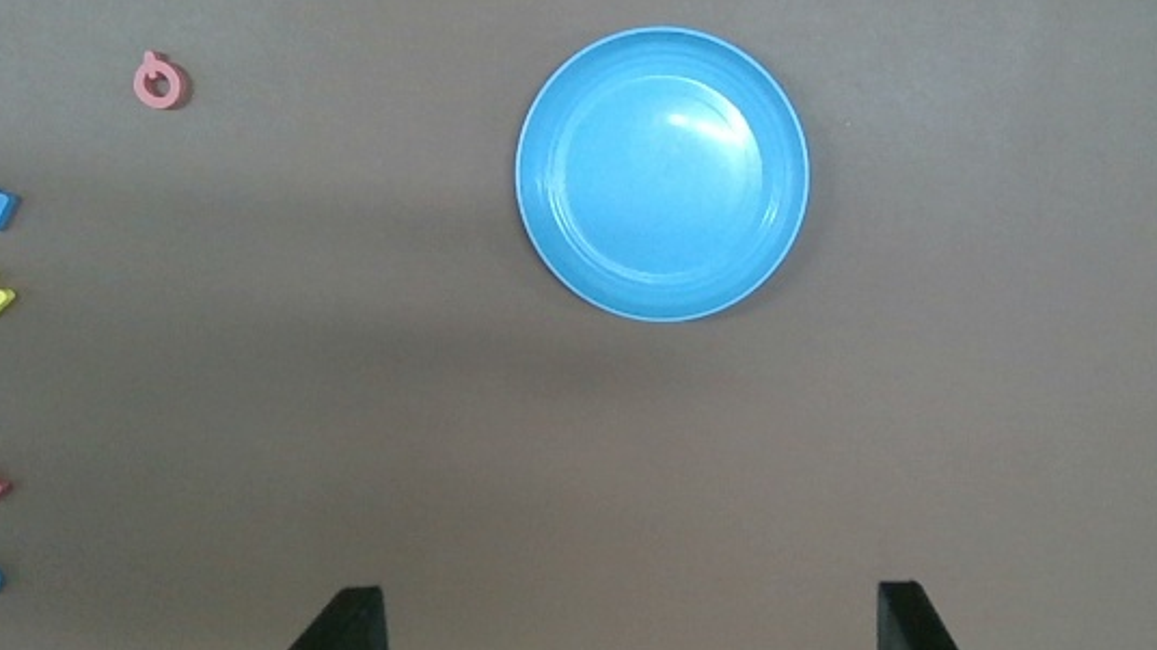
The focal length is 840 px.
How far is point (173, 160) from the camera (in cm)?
59.2
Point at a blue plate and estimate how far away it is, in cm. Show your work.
Position in the image: (663, 158)
Opposite edges: (516, 174), (808, 174)
Apparent span = 808 − 516 = 292 px
Real span ≈ 19.7 cm
Distance from the camera = focal length × real span ÷ apparent span = 840 × 19.7 ÷ 292 = 56.7 cm
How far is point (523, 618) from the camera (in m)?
0.65
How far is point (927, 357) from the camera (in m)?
0.60
